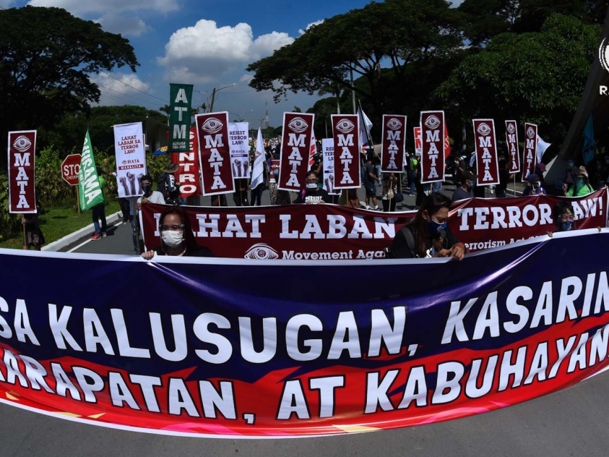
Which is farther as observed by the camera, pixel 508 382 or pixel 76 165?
pixel 76 165

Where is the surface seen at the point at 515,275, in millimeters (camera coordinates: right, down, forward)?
(1516, 340, 4514)

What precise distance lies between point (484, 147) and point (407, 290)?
11.1 m

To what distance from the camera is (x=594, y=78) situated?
17.7m

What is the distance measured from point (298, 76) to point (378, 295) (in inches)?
1473

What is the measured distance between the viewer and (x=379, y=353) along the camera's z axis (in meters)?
4.31

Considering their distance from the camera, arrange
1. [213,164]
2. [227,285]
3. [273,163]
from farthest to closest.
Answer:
1. [273,163]
2. [213,164]
3. [227,285]

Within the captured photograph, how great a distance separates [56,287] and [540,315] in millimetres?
3540

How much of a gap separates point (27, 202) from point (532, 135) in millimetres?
13427

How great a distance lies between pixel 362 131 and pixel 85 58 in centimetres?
2274

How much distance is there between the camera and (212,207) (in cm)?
876

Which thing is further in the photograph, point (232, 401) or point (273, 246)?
point (273, 246)

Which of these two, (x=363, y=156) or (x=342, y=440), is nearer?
(x=342, y=440)

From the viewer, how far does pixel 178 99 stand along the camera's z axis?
10.6 meters

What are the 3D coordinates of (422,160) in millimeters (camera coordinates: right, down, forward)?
(2612, -1507, 13791)

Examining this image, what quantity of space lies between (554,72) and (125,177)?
19.4 metres

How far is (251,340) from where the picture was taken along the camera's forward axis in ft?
13.8

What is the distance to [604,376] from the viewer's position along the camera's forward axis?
17.4ft

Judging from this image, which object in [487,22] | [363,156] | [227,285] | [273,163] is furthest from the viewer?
[487,22]

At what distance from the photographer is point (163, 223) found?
4873 millimetres

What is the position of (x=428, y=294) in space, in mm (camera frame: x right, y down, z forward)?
(853, 457, 4319)

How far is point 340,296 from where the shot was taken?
13.8 feet

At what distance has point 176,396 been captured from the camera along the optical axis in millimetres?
4301
